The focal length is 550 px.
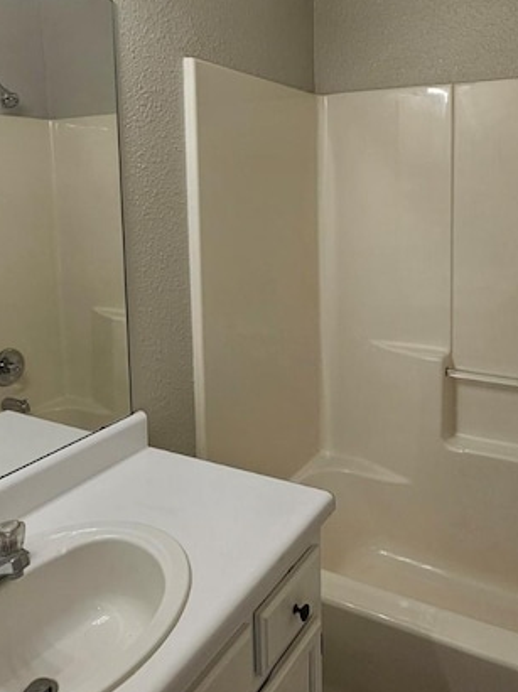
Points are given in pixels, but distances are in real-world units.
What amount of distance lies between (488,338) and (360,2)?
4.31 feet

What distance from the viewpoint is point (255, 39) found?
165 cm

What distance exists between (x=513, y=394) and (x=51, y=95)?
1.68 meters

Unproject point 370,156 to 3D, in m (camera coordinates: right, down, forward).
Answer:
(0.42, -0.72, 1.94)

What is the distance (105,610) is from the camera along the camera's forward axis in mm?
1113

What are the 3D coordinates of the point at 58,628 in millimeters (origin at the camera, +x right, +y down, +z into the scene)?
(-331, 462, 1087)

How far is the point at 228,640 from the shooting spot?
966mm

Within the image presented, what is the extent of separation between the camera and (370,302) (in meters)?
2.09

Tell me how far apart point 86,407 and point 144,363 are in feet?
0.63

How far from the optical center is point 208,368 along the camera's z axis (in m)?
1.63

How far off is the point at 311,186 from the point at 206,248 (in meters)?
0.68

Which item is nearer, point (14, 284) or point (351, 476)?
point (14, 284)

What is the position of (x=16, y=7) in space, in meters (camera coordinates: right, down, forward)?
(-0.49, -0.69, 1.06)

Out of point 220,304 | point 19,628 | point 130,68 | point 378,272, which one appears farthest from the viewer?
point 378,272

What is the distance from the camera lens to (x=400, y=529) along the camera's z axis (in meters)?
2.16

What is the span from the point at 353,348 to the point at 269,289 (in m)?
0.50

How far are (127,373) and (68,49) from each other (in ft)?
2.52

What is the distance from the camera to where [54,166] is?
47.3 inches

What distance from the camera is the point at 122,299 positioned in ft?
4.60

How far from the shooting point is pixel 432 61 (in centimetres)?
176

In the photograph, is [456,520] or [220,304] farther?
[456,520]

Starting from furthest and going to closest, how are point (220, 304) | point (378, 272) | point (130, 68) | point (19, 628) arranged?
point (378, 272)
point (220, 304)
point (130, 68)
point (19, 628)

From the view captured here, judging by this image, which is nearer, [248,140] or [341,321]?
[248,140]
